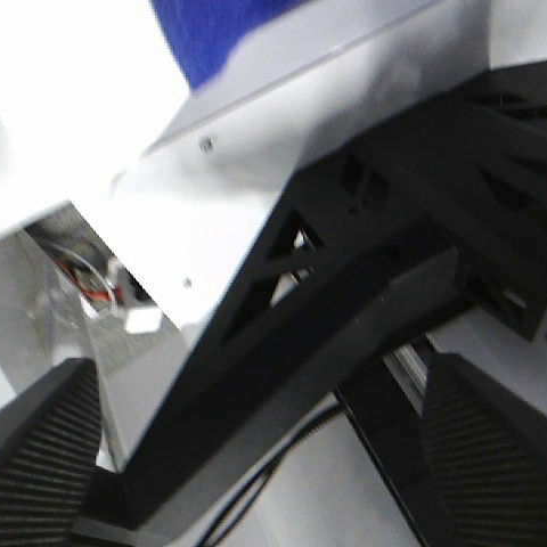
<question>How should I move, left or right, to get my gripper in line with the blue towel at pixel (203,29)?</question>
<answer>left</answer>
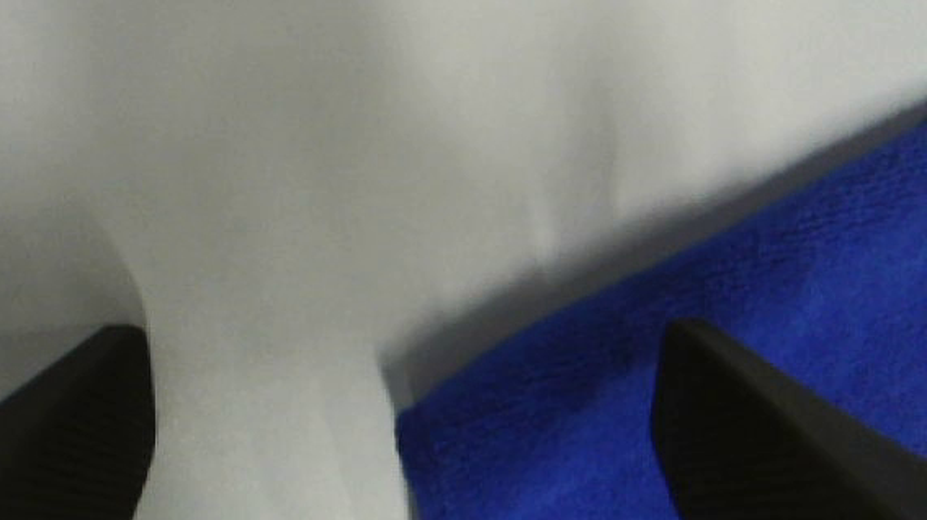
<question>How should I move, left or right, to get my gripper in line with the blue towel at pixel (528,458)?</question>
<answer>right</answer>
